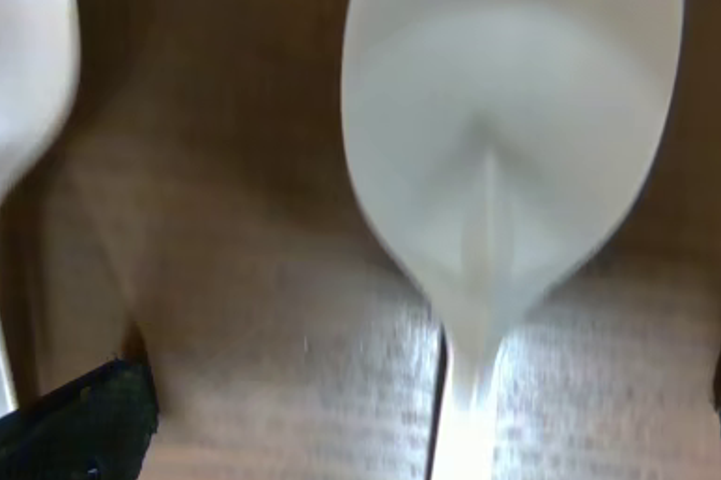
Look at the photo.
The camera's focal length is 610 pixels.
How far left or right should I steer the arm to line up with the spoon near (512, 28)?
Roughly 1.1 centimetres to the right.

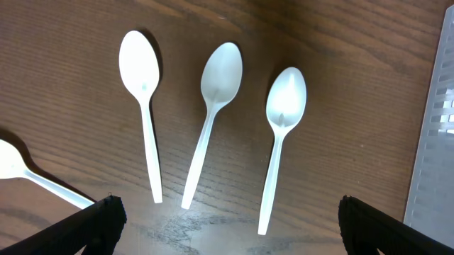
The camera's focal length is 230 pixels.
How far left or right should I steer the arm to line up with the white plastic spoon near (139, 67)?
Roughly 8.6 centimetres to the left.

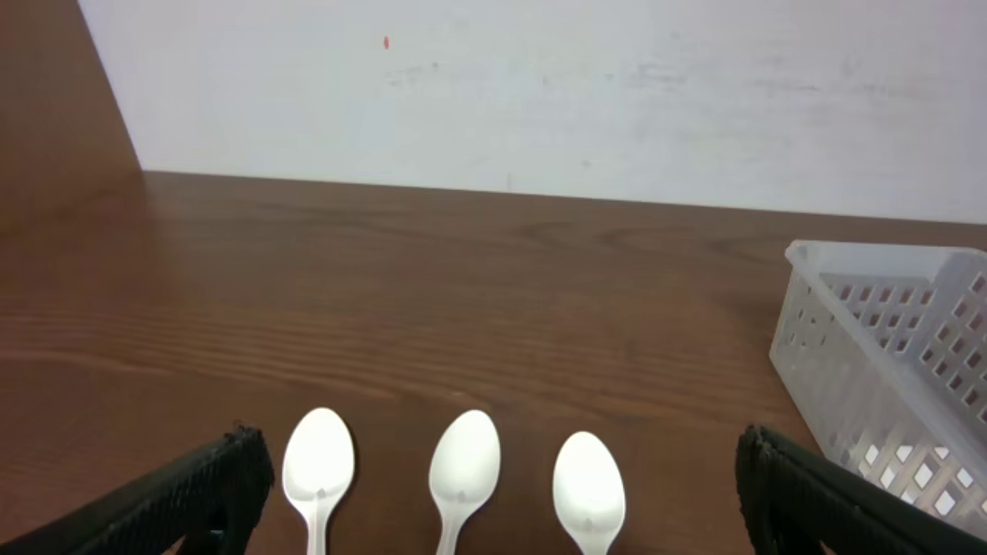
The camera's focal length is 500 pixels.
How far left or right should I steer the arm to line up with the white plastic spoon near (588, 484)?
Roughly 4.9 centimetres to the right.

